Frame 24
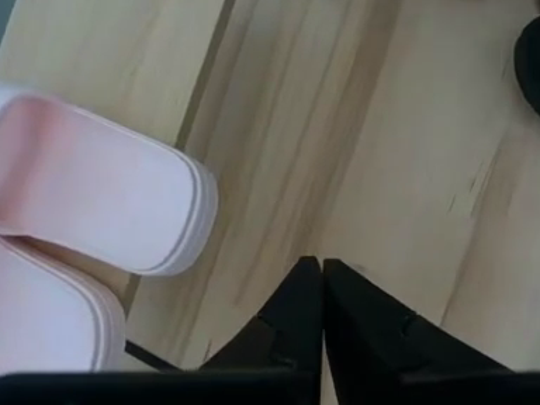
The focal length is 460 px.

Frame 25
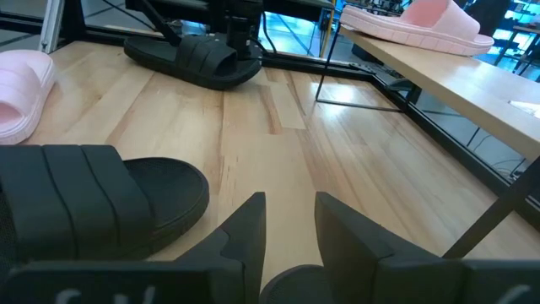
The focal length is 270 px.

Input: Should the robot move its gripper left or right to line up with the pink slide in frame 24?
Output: left
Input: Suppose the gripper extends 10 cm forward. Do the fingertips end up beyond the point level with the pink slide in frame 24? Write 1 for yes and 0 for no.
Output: 0
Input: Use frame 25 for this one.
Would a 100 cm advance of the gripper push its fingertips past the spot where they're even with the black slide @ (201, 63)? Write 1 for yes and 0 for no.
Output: 1
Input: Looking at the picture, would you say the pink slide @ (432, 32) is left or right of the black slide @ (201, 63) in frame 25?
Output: right
